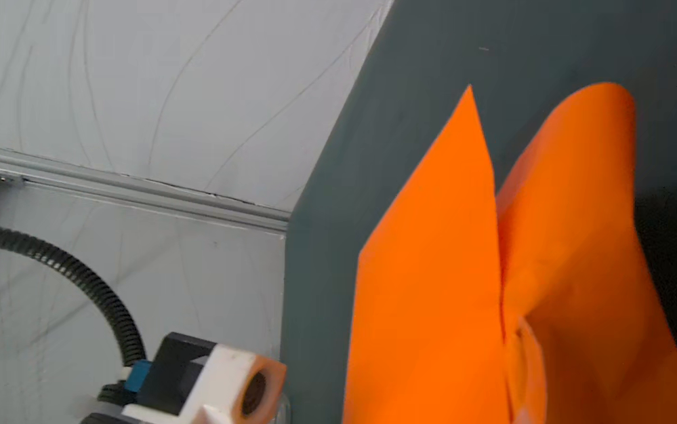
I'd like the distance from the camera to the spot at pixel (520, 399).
The camera is separated from the spot at pixel (520, 399) by 94mm.

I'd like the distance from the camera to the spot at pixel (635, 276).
The camera is separated from the spot at pixel (635, 276) by 107mm.

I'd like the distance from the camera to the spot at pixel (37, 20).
The camera is separated from the spot at pixel (37, 20) by 625mm.

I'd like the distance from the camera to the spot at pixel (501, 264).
The camera is separated from the spot at pixel (501, 264) by 117mm.

